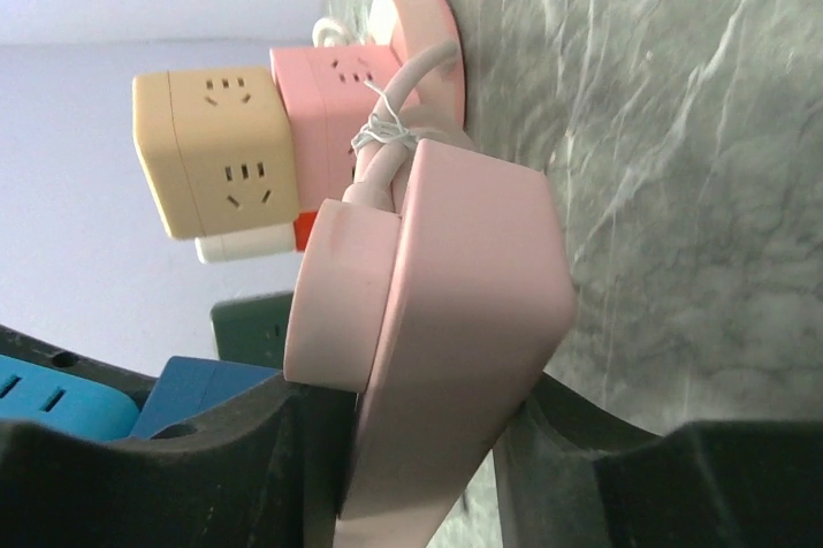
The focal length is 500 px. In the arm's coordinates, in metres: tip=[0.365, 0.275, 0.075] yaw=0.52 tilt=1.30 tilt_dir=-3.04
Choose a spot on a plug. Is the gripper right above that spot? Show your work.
Plug: pixel (214, 141)
Where the gripper would land: (603, 306)
Gap right in the image ≈ -0.097 m
Gap up in the image ≈ 0.042 m
Image right, in the arm's axes = (cos(yaw), sin(yaw)) = (cos(0.52), sin(0.52)) = (0.868, 0.497)
Image up, in the arm's axes = (-sin(yaw), cos(yaw)) = (-0.497, 0.868)
Move = gap right × image right + gap up × image up = -0.097 × (0.868, 0.497) + 0.042 × (-0.497, 0.868) = (-0.105, -0.012) m
Goal = tip + move = (0.365, 0.275) + (-0.105, -0.012) = (0.260, 0.263) m
Length of the move = √((-0.105)² + (-0.012)²) = 0.106 m
Lined up (within 0.02 m)? 0.106 ≥ 0.02, so no
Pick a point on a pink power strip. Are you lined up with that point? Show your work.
Pink power strip: pixel (434, 310)
Where the gripper would land: (603, 306)
Gap right in the image ≈ 0.057 m, ignoring height (the point only appears left of the landing spot because of the viewpoint)
Gap up in the image ≈ 0.043 m
Image right, in the arm's axes = (cos(yaw), sin(yaw)) = (cos(0.52), sin(0.52)) = (0.868, 0.497)
Image up, in the arm's axes = (-sin(yaw), cos(yaw)) = (-0.497, 0.868)
Move = gap right × image right + gap up × image up = 0.057 × (0.868, 0.497) + 0.043 × (-0.497, 0.868) = (0.028, 0.066) m
Goal = tip + move = (0.365, 0.275) + (0.028, 0.066) = (0.393, 0.341) m
Length of the move = √(0.028² + 0.066²) = 0.072 m
Lined up (within 0.02 m)? 0.072 ≥ 0.02, so no
